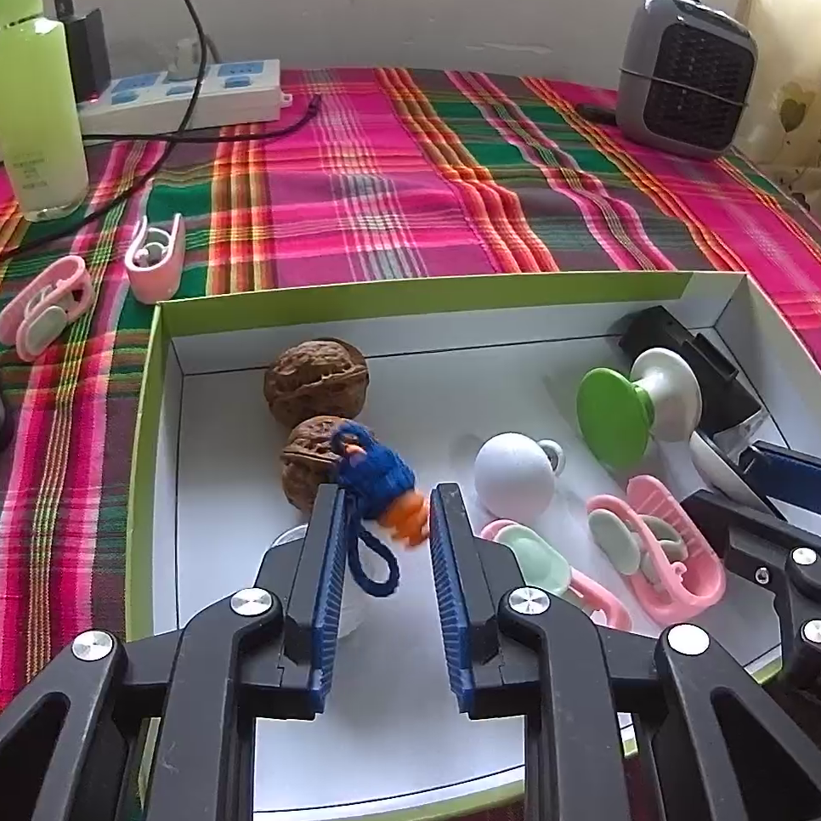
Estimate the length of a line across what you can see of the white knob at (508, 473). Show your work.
True size ≈ 2.5 cm
Endpoints: (473, 464), (556, 487)
Size in pixels = sqrt((556 - 473)^2 + (487 - 464)^2) = 86 px
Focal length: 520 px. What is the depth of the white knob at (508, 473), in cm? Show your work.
Depth = focal length * true size / size in pixels = 520 * 2.5 / 86 = 15.1 cm
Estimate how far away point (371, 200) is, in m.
0.258
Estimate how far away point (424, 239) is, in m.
0.241
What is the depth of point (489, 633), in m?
0.074
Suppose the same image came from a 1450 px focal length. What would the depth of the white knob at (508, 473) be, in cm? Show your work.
Depth = focal length * true size / size in pixels = 1450 * 2.5 / 86 = 42.2 cm
